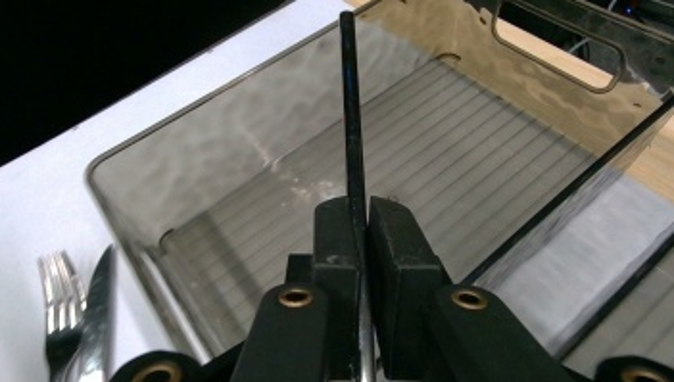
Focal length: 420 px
- viewer distance to the spot at pixel (567,131): 10.8 inches.
- sensor-to-spot at pixel (192,229) distance: 10.1 inches.
- estimated depth of the spot at pixel (335,146): 11.1 inches.
- the spot at pixel (29,198) z-depth: 11.0 inches.
- nearer of the spot at pixel (640,237) and the spot at pixel (509,244): The spot at pixel (509,244).
- the spot at pixel (648,4) distance from lens: 54.0 inches.
- the spot at pixel (648,4) ↔ the spot at pixel (192,229) distance: 65.3 inches.
- the spot at pixel (29,198) / the spot at pixel (567,131) distance: 14.4 inches.
